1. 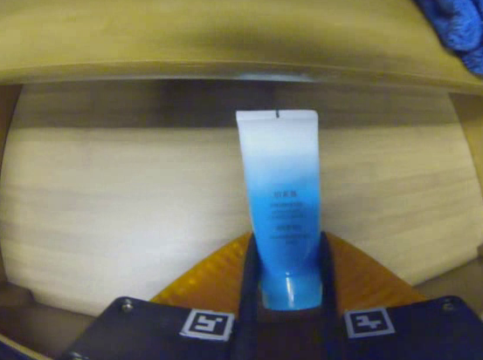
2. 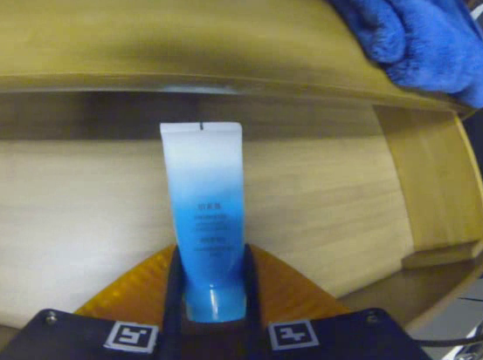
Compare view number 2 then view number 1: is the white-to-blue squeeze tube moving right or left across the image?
Right.
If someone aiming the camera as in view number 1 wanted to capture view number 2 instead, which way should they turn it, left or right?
Right.
